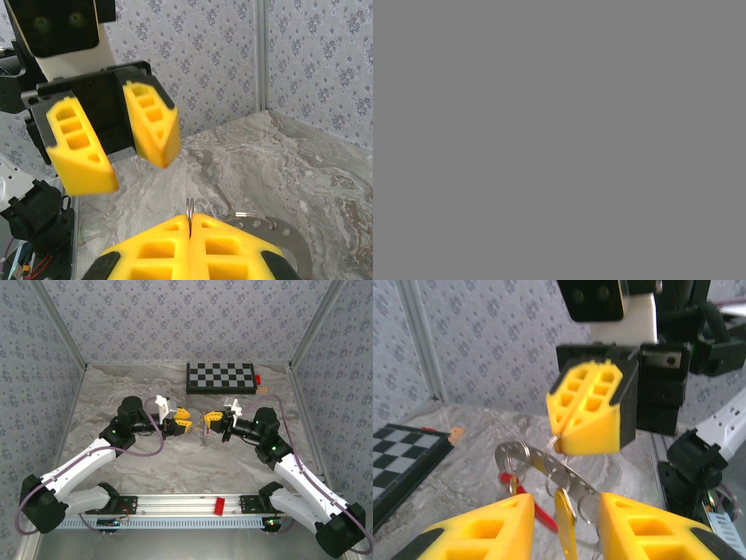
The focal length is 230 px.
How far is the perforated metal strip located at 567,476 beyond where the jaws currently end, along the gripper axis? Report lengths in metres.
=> roughly 0.031 meters
